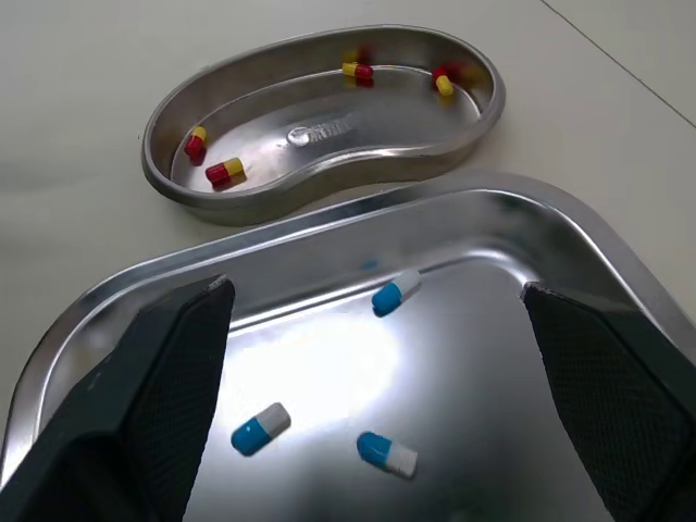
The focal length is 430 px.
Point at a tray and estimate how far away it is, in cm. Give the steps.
Location: (312, 133)
Endpoints: (144, 165), (497, 72)
Apparent size = √((497 − 144)² + (165 − 72)²) = 365 px
Real size ≈ 18.5 cm
Depth = focal length × real size / apparent size = 430 × 18.5 / 365 = 21.8 cm
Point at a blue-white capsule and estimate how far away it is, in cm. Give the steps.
Location: (262, 429)
Endpoints: (235, 449), (285, 411)
Apparent size = √((285 − 235)² + (449 − 411)²) = 63 px
Real size ≈ 2.1 cm
Depth = focal length × real size / apparent size = 430 × 2.1 / 63 = 14.3 cm
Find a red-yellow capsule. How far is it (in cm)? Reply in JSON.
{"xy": [194, 147], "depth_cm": 23.0}
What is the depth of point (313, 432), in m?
0.150
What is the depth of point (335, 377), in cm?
16.0
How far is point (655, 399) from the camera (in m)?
0.060
